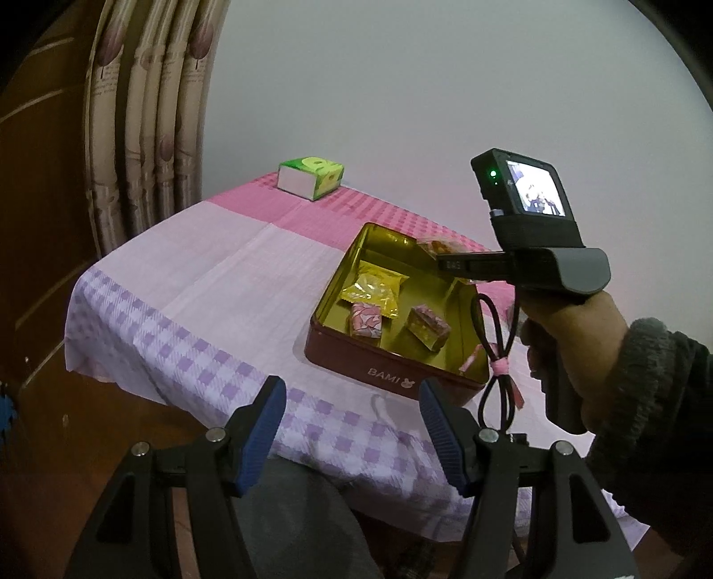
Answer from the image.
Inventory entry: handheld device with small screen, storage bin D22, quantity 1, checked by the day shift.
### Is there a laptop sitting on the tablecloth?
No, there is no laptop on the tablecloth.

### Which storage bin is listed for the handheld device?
Bin D22

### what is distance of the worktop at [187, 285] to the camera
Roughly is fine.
About 0.28 m.

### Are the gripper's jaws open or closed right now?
They are open.

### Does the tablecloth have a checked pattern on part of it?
Yes, part of the tablecloth is checked.

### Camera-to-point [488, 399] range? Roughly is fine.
About 0.28 m.

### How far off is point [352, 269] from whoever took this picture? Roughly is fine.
About 0.37 m.

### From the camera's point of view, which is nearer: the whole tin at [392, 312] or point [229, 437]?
Point [229, 437].

